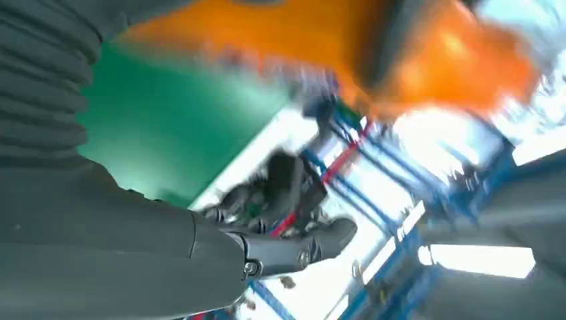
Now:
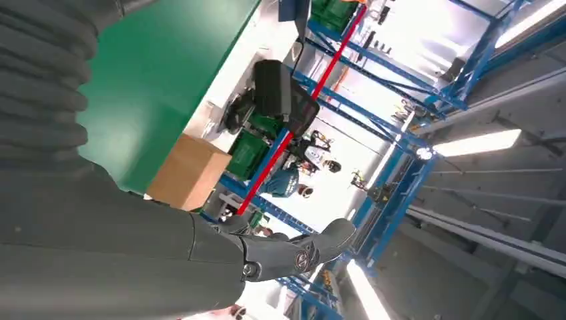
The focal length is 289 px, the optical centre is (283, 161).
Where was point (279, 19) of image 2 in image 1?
[304, 114]
